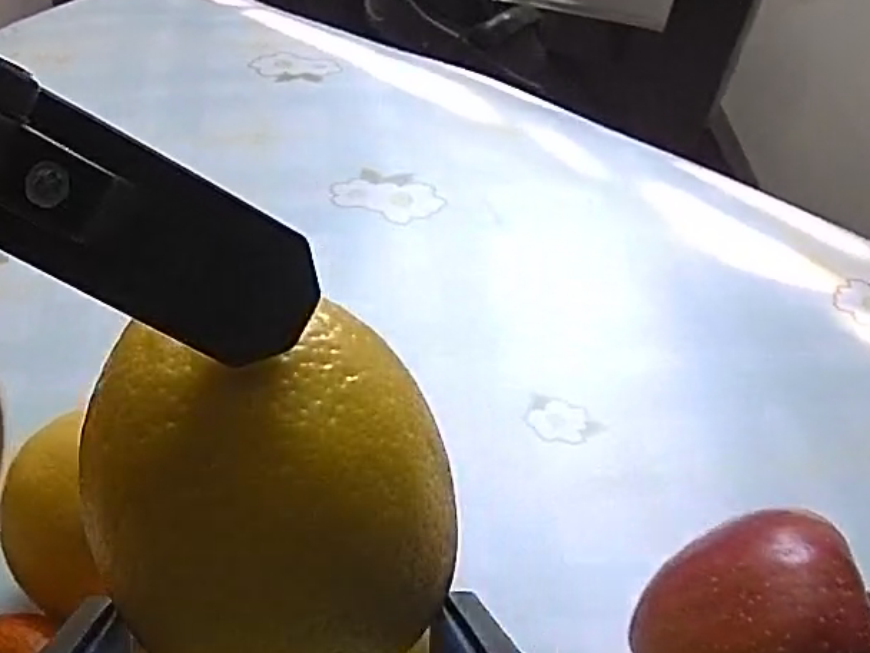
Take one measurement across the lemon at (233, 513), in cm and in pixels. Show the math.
Actual size: about 4.8 cm
Opposite edges: (87, 530), (453, 489)
Size in the image = sqrt((453 - 87)^2 + (530 - 489)^2) = 368 px
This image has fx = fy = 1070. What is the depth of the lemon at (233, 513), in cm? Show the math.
Depth = focal length * actual size / size in the image = 1070 * 4.8 / 368 = 14.0 cm
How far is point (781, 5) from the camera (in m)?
0.964
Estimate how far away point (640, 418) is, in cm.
32.2
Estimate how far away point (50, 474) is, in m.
0.247
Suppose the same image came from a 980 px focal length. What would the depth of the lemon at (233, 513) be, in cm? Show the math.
Depth = focal length * actual size / size in the image = 980 * 4.8 / 368 = 12.8 cm
